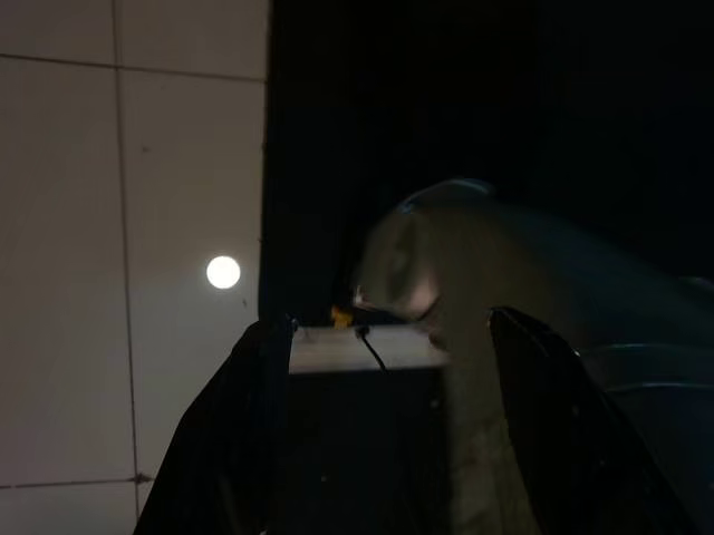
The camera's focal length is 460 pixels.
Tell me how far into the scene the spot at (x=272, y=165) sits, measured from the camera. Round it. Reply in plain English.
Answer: From where the picture was taken, the spot at (x=272, y=165) is about 64 cm away.
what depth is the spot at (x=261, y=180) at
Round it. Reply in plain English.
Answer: From where the picture was taken, the spot at (x=261, y=180) is about 65 cm away.
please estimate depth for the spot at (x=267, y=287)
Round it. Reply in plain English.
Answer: The z-distance from the camera to the spot at (x=267, y=287) is 67 cm.
